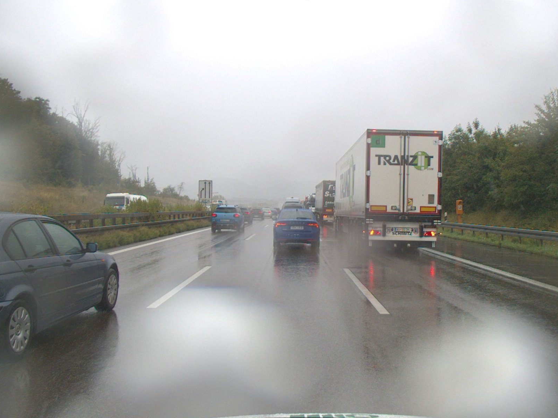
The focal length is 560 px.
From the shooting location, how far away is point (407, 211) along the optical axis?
18.8 metres

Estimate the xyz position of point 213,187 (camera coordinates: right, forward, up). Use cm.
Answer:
(-615, 5313, 195)

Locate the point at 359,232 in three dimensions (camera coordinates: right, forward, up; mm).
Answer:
(2705, 18817, -756)

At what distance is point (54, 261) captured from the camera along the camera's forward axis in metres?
6.34

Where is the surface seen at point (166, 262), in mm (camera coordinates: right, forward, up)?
(-10398, 52568, -4744)

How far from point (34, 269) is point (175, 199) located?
47602 mm

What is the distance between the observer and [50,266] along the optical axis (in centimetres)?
625

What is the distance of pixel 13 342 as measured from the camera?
5.36 metres

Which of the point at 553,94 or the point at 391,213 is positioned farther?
the point at 553,94

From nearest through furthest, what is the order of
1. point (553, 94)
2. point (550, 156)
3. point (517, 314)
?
point (517, 314)
point (550, 156)
point (553, 94)

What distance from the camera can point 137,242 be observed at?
24.4 meters

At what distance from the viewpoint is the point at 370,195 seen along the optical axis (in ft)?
61.9

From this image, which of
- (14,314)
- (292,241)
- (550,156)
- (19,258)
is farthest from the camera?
(550,156)

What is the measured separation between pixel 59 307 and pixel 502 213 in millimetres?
33650

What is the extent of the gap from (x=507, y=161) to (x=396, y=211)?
777 inches

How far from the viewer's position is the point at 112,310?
817cm

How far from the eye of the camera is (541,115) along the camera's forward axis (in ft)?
105

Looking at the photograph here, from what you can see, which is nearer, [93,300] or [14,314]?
[14,314]

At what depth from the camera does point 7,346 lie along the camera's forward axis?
5286 millimetres

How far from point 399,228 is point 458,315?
3309mm

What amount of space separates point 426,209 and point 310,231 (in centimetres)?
420

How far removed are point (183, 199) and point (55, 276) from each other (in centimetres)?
4732
